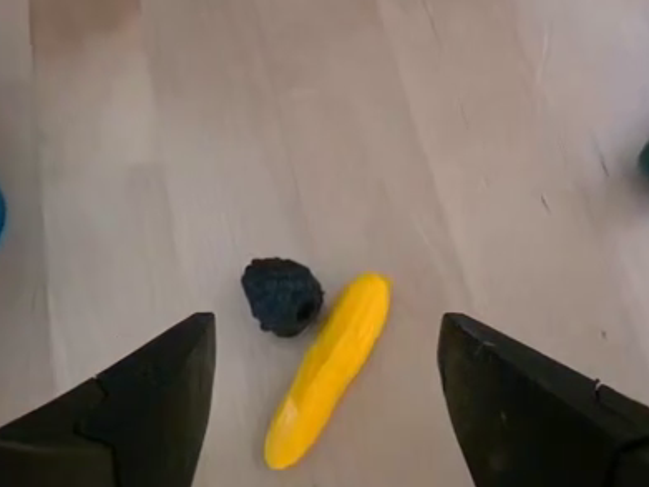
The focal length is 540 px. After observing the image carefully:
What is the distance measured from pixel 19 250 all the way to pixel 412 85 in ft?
0.507

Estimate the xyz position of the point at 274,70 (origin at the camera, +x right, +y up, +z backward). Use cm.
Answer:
(-1.9, 6.6, -20.3)

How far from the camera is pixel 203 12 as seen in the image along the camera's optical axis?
0.212 metres

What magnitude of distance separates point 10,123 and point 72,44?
0.041 m

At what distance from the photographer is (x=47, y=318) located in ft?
0.578

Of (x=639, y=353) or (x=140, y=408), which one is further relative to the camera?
(x=639, y=353)

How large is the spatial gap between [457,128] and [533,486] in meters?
0.142

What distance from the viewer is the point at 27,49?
20.9 cm

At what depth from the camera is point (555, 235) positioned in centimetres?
18.3

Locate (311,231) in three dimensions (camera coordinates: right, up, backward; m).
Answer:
(-0.005, 0.004, -0.184)

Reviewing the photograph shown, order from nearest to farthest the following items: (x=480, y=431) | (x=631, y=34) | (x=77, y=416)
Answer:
1. (x=77, y=416)
2. (x=480, y=431)
3. (x=631, y=34)

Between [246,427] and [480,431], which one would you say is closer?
[480,431]

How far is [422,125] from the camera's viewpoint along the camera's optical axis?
196 millimetres

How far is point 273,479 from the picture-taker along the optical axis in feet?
0.530

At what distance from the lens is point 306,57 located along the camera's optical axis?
205 millimetres

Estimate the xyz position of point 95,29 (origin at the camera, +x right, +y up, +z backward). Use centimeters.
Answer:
(-9.3, 8.7, -21.1)

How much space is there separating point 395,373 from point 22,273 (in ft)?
0.435

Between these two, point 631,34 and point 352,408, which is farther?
point 631,34

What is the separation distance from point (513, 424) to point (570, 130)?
144 millimetres

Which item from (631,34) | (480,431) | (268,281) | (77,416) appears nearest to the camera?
(77,416)

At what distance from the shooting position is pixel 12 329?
0.575 feet

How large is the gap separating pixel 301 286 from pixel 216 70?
0.320 feet

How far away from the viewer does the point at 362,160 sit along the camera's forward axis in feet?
0.630
